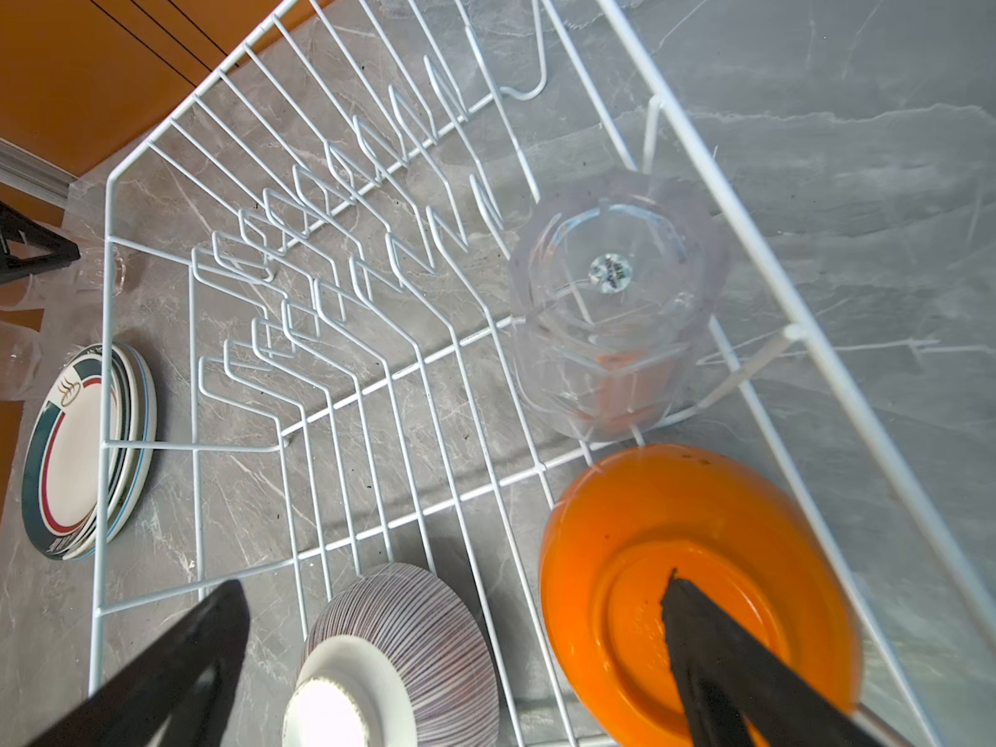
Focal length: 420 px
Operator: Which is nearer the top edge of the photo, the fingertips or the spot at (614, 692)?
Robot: the fingertips
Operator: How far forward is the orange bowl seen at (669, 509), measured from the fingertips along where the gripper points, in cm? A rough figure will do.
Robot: 5
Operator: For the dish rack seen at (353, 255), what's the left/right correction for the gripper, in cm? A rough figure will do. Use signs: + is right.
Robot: -8
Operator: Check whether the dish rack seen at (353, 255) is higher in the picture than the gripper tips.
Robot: yes
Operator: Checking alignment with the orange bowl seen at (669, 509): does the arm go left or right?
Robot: right
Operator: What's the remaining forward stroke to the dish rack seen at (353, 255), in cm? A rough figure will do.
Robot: 29
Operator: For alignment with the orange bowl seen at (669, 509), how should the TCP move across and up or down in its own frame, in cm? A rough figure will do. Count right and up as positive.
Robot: 8, -2
